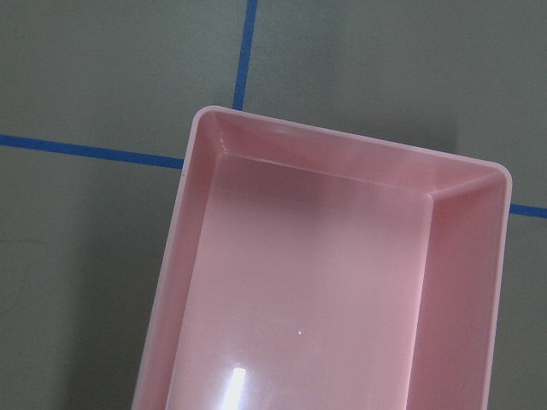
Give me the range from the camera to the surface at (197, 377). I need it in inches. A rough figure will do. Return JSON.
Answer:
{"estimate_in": 14}
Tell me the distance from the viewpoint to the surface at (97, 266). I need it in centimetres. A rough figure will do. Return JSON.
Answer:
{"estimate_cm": 37}
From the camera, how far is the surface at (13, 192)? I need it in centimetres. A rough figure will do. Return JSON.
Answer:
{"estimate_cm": 37}
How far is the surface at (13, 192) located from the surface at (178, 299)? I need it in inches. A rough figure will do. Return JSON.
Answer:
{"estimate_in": 8}
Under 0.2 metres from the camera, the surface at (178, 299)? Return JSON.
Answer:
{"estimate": false}
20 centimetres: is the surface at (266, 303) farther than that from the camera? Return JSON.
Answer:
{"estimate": true}
